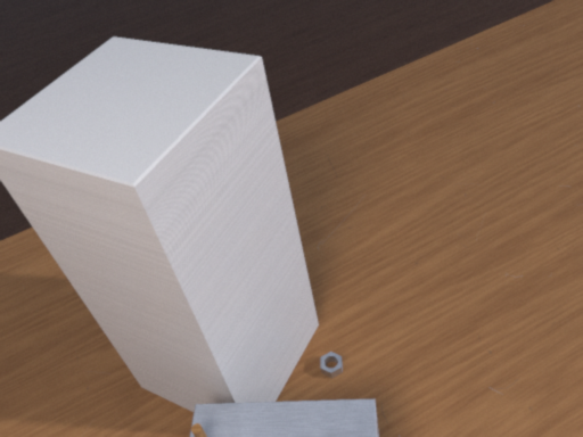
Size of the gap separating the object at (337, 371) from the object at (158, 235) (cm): 1.4 centimeters
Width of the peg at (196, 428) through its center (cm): 0.5 centimeters
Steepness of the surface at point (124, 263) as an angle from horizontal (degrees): 90°
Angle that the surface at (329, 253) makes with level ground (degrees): 0°
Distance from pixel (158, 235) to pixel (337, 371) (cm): 17.9 centimeters
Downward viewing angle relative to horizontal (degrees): 44°
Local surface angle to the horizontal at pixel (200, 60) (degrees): 0°
